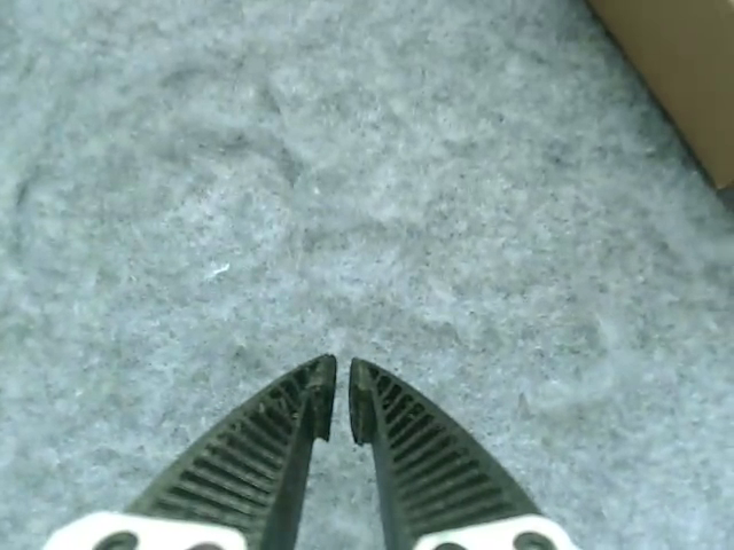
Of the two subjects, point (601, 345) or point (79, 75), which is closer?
point (601, 345)

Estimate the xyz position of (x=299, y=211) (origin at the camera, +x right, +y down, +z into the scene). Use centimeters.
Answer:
(-2.4, -1.9, 15.4)

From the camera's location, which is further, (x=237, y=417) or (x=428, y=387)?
(x=428, y=387)

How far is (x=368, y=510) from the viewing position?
138 millimetres

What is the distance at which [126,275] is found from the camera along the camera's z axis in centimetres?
15.3

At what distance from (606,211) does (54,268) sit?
0.536 feet

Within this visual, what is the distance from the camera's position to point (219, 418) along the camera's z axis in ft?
0.478

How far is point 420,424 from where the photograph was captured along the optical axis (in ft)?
0.337

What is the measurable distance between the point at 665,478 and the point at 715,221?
7.3 cm

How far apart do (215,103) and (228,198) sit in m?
0.031

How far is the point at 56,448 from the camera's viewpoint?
0.478ft

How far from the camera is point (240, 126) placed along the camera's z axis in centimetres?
16.0

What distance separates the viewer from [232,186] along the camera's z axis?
0.157 meters

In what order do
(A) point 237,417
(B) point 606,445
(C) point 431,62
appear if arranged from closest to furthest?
1. (A) point 237,417
2. (B) point 606,445
3. (C) point 431,62

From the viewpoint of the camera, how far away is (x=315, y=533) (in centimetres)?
13.8

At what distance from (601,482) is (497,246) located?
0.227 feet

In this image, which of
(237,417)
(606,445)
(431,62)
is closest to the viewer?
(237,417)

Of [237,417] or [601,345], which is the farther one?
[601,345]

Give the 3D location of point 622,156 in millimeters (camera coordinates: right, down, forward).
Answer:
(71, -35, 153)

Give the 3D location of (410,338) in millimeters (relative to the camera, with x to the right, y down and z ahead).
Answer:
(8, 18, 146)

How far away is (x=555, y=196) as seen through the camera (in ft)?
0.498

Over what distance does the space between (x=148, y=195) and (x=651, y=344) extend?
152mm

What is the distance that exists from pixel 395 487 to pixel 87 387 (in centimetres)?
10.5
